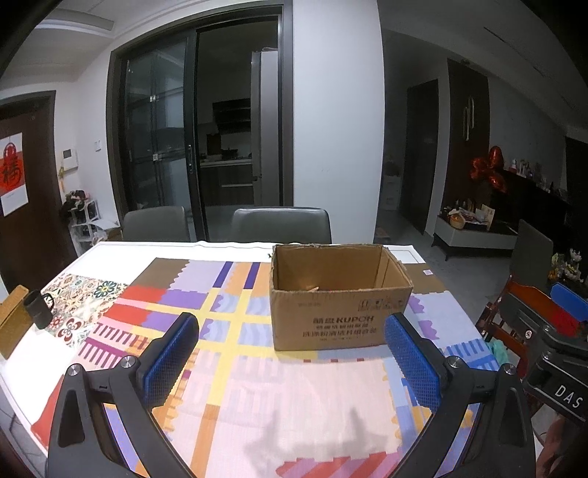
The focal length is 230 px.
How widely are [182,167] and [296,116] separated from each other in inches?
36.95

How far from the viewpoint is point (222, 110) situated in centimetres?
297.8

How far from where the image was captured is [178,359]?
0.082m

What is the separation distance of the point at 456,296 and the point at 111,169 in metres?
3.160

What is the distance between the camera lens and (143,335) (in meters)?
0.402

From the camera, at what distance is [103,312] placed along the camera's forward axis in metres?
0.445

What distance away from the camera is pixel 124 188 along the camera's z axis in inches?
61.37

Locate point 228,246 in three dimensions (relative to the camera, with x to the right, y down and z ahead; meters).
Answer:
(-0.225, -0.012, 0.788)

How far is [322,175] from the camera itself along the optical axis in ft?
4.619

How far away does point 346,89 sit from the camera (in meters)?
1.125

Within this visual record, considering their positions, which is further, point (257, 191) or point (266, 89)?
point (257, 191)

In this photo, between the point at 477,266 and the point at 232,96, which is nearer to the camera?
the point at 477,266

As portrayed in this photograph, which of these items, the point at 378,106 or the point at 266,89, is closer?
the point at 378,106

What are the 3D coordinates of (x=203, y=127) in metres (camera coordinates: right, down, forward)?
(-1.464, -2.032, 3.151)

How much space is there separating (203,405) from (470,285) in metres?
2.326

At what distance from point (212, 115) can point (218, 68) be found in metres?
0.835

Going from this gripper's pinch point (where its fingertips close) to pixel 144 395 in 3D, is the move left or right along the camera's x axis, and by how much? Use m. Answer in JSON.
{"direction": "left", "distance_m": 0.051}

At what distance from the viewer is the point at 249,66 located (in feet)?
8.442

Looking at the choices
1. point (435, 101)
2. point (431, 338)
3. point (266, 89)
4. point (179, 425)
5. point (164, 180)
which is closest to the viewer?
point (179, 425)

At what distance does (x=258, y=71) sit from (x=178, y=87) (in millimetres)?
611

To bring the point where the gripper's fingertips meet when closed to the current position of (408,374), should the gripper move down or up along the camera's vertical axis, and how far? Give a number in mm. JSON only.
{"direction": "down", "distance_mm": 20}

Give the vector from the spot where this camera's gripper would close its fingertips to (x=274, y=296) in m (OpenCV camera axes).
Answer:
(-0.025, 0.034, 0.196)

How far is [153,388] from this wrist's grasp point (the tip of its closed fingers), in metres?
0.088

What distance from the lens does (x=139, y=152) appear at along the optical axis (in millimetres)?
1446

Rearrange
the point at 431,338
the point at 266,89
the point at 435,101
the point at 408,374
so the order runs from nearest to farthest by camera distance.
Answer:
the point at 408,374, the point at 431,338, the point at 266,89, the point at 435,101

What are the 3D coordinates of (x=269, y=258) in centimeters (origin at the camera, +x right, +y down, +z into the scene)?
(-6.8, 2.6, 71.4)

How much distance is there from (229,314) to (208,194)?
10.932ft
